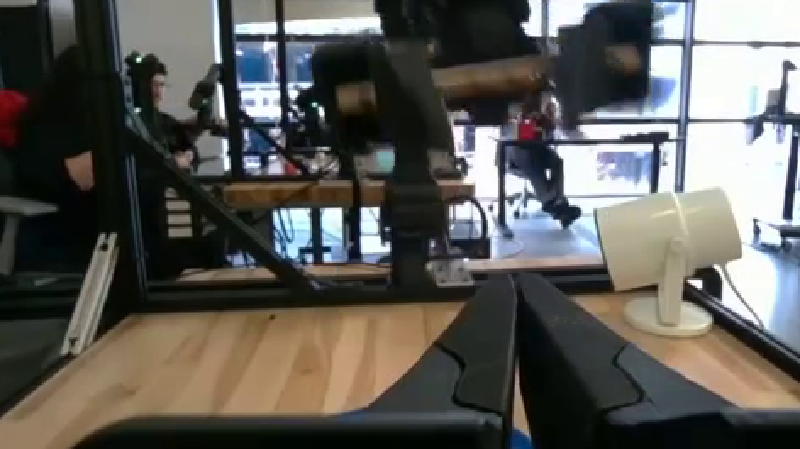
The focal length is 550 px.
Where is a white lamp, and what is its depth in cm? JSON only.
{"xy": [668, 232], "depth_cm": 62.0}
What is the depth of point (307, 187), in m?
1.687
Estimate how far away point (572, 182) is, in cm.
414.7
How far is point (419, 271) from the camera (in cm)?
75.3
